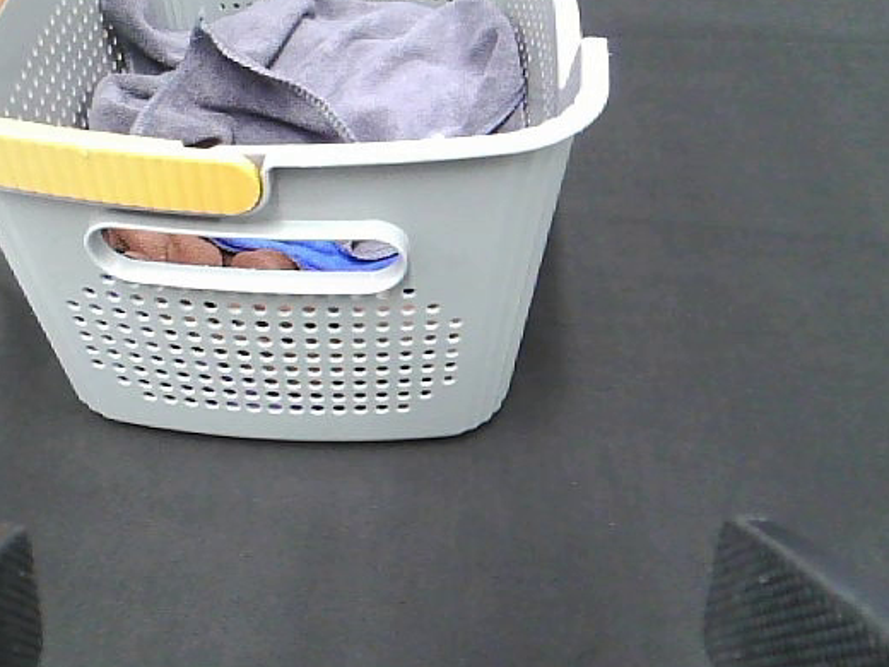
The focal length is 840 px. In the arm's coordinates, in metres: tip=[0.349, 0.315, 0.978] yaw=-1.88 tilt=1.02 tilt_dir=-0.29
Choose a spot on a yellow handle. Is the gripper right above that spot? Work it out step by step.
Yellow handle: at (88, 159)
Going straight down, the gripper lands: below the image
Gap right in the image ≈ -0.095 m
Gap up in the image ≈ 0.174 m
Image right, in the arm's axes = (cos(yaw), sin(yaw)) = (cos(-1.88), sin(-1.88)) = (-0.304, -0.953)
Image up, in the arm's axes = (-sin(yaw), cos(yaw)) = (0.953, -0.304)
Move = gap right × image right + gap up × image up = -0.095 × (-0.304, -0.953) + 0.174 × (0.953, -0.304) = (0.195, 0.038) m
New position = tip + move = (0.349, 0.315) + (0.195, 0.038) = (0.544, 0.353) m
Distance to move = √(0.195² + 0.038²) = 0.199 m
Lined up (within 0.02 m)? 0.199 ≥ 0.02, so no
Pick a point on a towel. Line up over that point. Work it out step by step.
Towel: at (344, 65)
Going straight down, the gripper lands: below the image
Gap right in the image ≈ -0.019 m
Gap up in the image ≈ 0.405 m
Image right, in the arm's axes = (cos(yaw), sin(yaw)) = (cos(-1.88), sin(-1.88)) = (-0.304, -0.953)
Image up, in the arm's axes = (-sin(yaw), cos(yaw)) = (0.953, -0.304)
Move = gap right × image right + gap up × image up = -0.019 × (-0.304, -0.953) + 0.405 × (0.953, -0.304) = (0.392, -0.105) m
New position = tip + move = (0.349, 0.315) + (0.392, -0.105) = (0.741, 0.210) m
Distance to move = √(0.392² + (-0.105)²) = 0.406 m
Lined up before the move (within 0.02 m)? 0.406 ≥ 0.02, so no
